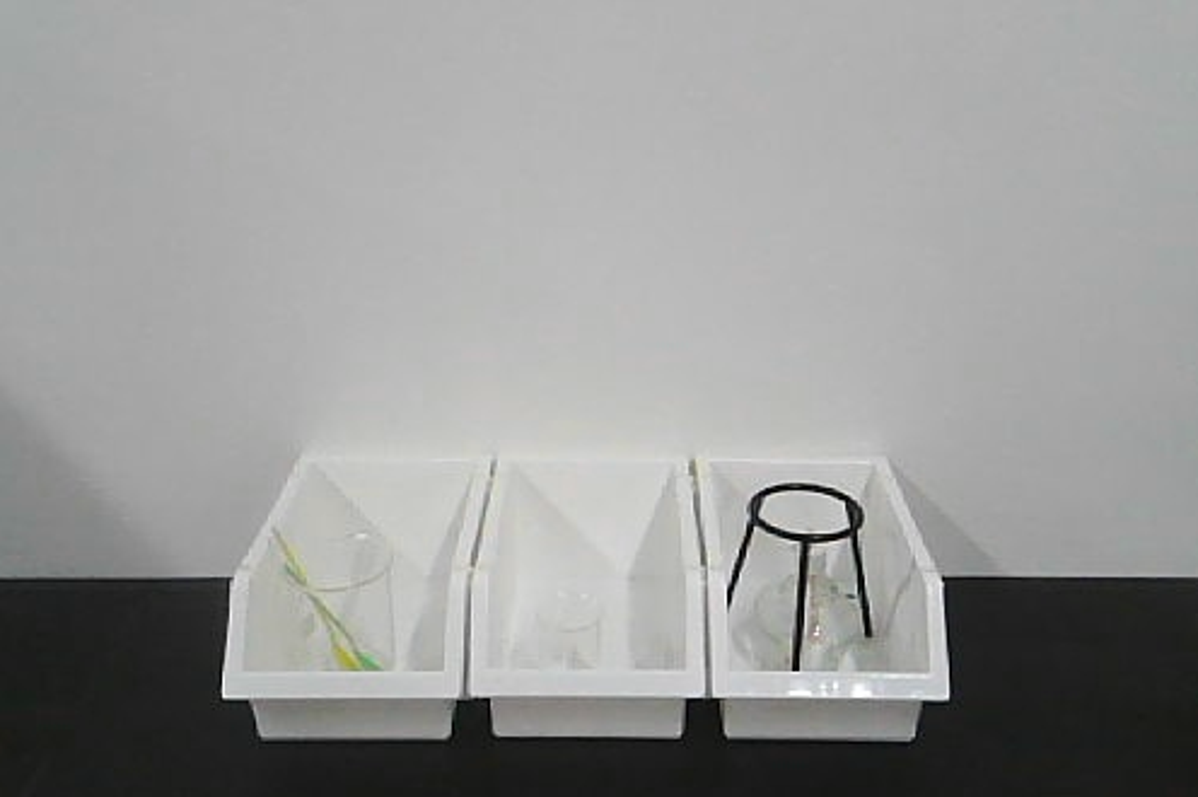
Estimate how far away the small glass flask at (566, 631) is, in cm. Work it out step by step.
Edge pixels: (530, 631), (602, 631)
True span ~ 5.7 cm
Span in pixels = 602 - 530 = 72 px
Focal length ~ 1190 px
Distance = focal length * true span / span in pixels = 1190 * 5.7 / 72 = 94.2 cm
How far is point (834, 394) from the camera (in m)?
0.93
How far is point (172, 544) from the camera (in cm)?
99.6
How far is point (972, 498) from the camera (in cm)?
97.0
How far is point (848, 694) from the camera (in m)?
0.77
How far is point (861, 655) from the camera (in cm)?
89.3
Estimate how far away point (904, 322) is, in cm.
90.9
